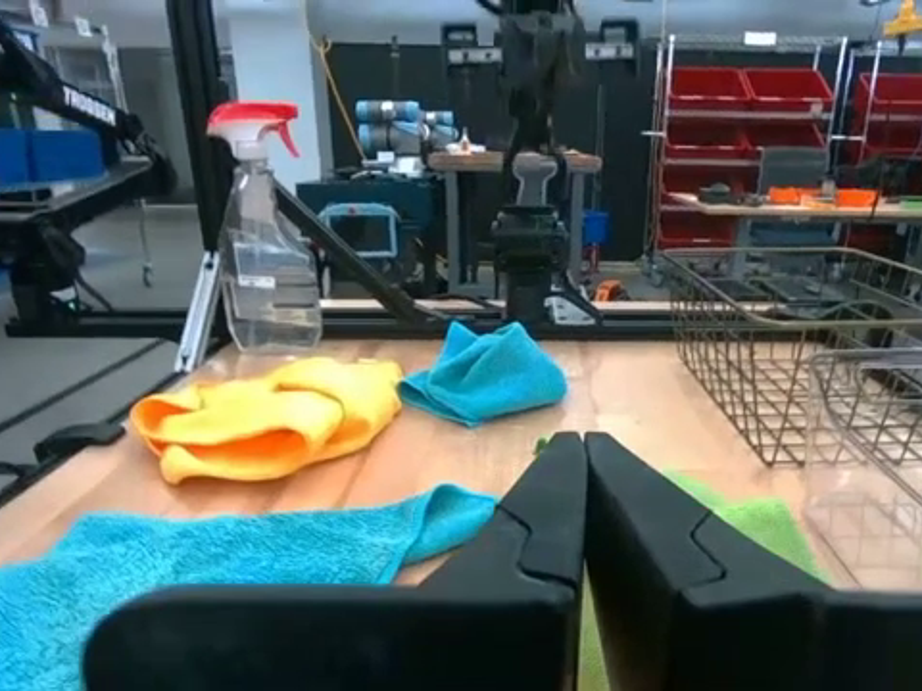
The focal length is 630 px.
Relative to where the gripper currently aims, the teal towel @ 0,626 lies 0.264m left and 0.174m down.
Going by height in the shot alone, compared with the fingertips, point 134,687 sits lower.
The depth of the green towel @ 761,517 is 0.326m.
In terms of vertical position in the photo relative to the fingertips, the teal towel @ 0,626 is further down.
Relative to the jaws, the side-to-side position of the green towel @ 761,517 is 0.112m right.
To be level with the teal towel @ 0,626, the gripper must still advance 0.135m.
